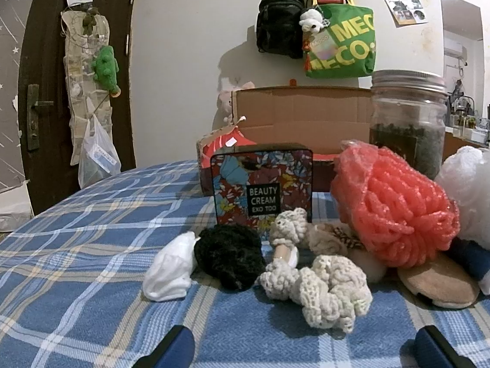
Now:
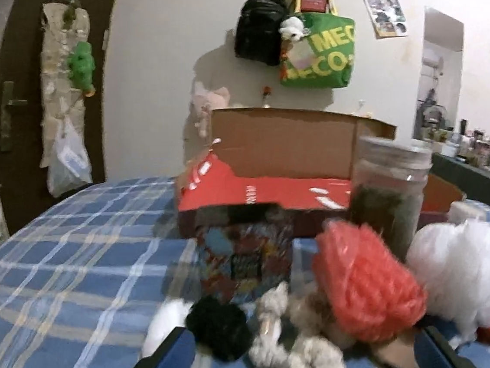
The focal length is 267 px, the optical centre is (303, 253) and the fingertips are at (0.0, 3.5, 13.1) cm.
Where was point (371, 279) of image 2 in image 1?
[393, 184]
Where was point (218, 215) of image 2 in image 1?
[235, 147]
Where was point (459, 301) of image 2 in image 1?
out of view
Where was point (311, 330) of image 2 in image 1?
[332, 255]
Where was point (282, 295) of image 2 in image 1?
[299, 217]
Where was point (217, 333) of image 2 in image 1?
[224, 254]
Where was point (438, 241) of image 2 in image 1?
[465, 160]
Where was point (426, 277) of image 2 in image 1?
[456, 196]
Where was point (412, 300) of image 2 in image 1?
[442, 211]
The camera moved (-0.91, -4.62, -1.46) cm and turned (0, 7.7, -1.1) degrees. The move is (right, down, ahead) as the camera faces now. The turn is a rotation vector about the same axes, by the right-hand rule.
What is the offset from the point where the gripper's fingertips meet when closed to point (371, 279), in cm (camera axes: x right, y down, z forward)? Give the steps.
Match in image 1: (393, 184)
Lens distortion: small
With the camera's turn undone = (393, 184) rotated by (0, -7.7, 1.1) degrees = (356, 188)
Shift in y = 188 - 279 = -91 px
Pixels from centre = 188 - 253 = -65 px
Depth = (focal length · move down - pixels from centre · move ahead) / shift = (267 · (-4.62) - (-65) · (-1.46)) / (-91) = (-1233.54 - 94.9) / (-91) = -1328.44 / (-91) = 14.6 cm
Right of the camera = (x - centre x) · depth / focal length = (371 - 303) · 14.6 / 267 = 3.7 cm
Down from the camera = (y - centre y) · depth / focal length = (279 - 253) · 14.6 / 267 = 1.4 cm
Offset = (right, down, depth) - fingertips = (3.7, 1.4, 14.6) - (0.0, 3.5, 13.1) = (3.7, -2.1, 1.5) cm
Is that point where the fingertips would close? no
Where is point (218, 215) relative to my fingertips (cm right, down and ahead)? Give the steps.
Match in image 1: (235, 147)
Lens distortion: too large to triangulate
Depth by eye ≈ 17.8 cm
Right of the camera ≈ -5.9 cm
Down from the camera ≈ -2.7 cm
Offset = (right, down, depth) - fingertips = (-5.9, -2.7, 17.8) - (0.0, 3.5, 13.1) = (-5.9, -6.2, 4.7) cm
Is that point where the fingertips would close? no
